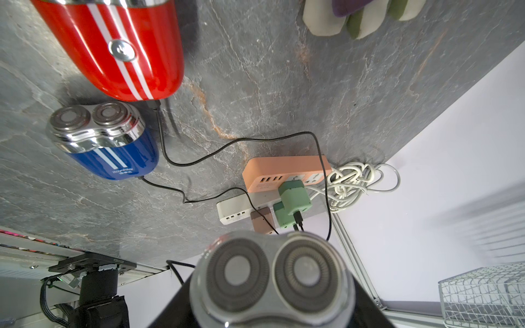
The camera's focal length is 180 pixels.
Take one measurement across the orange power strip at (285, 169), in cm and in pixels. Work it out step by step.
Real size ≈ 13.8 cm
Endpoints: (242, 176), (321, 165)
Size in the image = √((321 − 242)² + (176 − 165)²) = 80 px
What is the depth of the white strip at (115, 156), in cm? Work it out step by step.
Real size ≈ 2.3 cm
Endpoints: (106, 147), (126, 167)
Size in the image = √((126 − 106)² + (167 − 147)²) = 28 px
Distance = focal length × real size / size in the image = 180 × 2.3 / 28 = 14.8 cm
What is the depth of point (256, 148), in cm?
26.0
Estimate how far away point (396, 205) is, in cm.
57.2
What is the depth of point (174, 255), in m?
0.57
